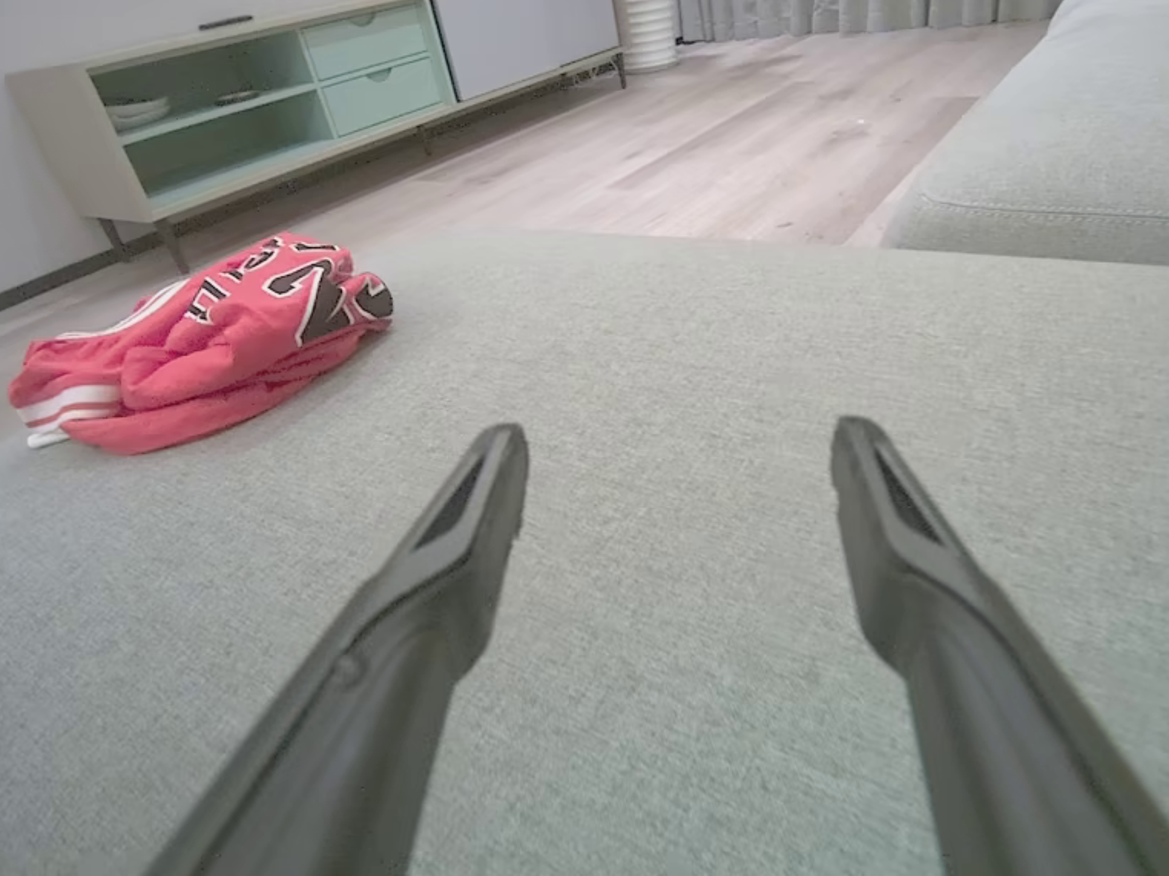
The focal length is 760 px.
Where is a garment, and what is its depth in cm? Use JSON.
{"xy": [255, 326], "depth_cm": 35.2}
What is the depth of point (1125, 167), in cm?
57.1
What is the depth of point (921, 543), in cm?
8.3
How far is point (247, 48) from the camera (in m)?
2.065
